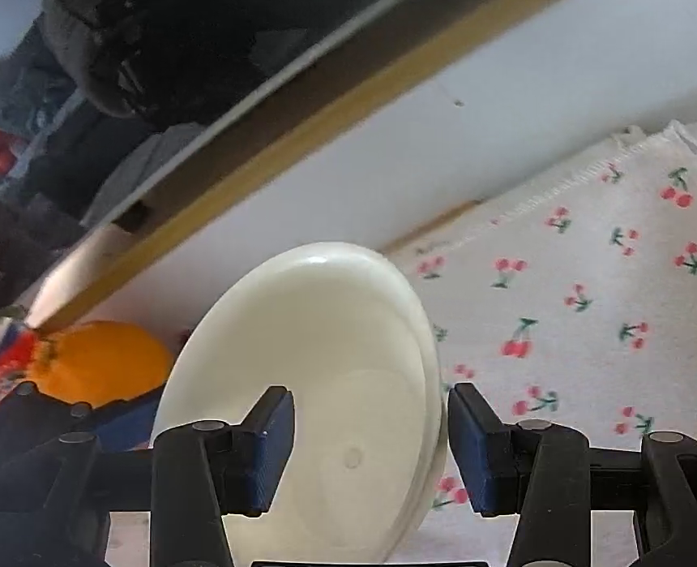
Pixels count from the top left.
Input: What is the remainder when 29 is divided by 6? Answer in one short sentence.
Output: The remainder is 5.
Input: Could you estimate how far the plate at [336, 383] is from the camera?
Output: Looks like 172 mm.
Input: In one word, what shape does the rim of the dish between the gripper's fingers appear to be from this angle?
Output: Oval
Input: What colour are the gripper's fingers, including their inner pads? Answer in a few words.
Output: Black with dark blue pads
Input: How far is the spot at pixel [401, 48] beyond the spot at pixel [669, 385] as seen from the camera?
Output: About 80 mm further away.
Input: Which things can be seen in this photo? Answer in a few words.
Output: A dish, patterned fabric, gripper, orange object
